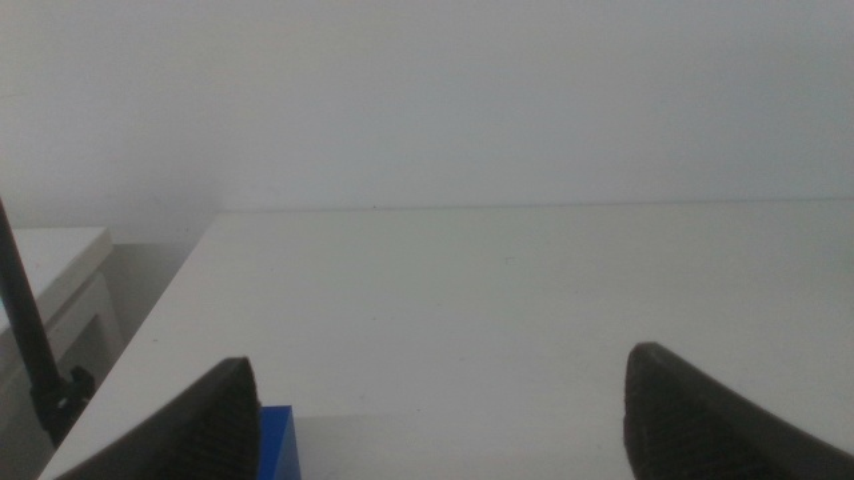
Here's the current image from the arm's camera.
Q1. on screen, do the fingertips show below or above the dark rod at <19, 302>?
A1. below

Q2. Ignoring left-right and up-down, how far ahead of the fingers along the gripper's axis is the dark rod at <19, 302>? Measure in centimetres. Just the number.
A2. 27.6

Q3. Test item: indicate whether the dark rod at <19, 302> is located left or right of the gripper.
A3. left

